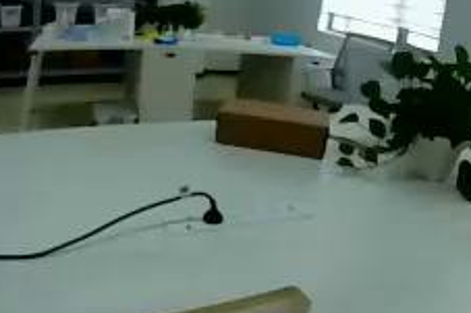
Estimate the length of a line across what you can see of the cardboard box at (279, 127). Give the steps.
True size: about 28.9 cm
Edges: (219, 118), (325, 135)
Size in pixels = sqrt((325 - 219)^2 + (135 - 118)^2) = 107 px
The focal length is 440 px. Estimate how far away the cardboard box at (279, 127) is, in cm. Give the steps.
Distance from the camera = focal length * true size / size in pixels = 440 * 28.9 / 107 = 118.8 cm
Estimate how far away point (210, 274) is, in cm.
65.1
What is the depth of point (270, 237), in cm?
77.1
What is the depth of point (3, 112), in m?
3.66
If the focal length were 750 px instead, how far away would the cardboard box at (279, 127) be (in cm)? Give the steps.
Distance from the camera = focal length * true size / size in pixels = 750 * 28.9 / 107 = 202.6 cm
